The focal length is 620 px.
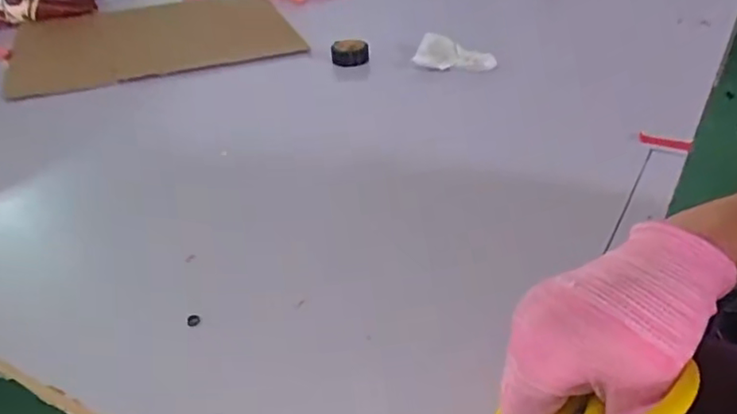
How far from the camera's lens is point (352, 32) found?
1140mm

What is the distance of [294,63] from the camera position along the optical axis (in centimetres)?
75.5

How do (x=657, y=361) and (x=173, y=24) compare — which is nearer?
(x=657, y=361)

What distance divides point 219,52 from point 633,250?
983 mm

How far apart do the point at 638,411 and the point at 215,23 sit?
0.985 meters

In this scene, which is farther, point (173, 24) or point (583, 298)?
point (173, 24)

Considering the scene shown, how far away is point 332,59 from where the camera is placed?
742mm

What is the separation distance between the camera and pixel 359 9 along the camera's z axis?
1093mm

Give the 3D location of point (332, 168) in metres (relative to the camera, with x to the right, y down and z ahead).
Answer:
(-0.047, -0.050, 0.820)

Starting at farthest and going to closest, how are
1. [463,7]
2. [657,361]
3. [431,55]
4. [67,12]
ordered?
[463,7]
[67,12]
[431,55]
[657,361]

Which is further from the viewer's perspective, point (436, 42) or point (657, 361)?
point (436, 42)

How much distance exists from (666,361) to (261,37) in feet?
3.199

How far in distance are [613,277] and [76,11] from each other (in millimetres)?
993

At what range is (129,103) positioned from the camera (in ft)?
2.477

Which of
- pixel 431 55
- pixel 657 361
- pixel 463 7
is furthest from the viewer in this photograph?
pixel 463 7

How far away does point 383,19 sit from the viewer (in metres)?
1.143

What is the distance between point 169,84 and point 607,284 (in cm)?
61.6

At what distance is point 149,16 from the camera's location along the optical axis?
104.6 cm

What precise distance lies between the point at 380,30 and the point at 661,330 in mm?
976

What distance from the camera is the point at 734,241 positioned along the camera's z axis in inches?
10.96

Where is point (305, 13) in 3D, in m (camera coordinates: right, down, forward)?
(-0.106, -0.330, 1.075)

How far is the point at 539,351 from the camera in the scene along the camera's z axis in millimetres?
269

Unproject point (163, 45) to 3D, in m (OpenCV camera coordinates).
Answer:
(-0.356, -0.280, 1.103)
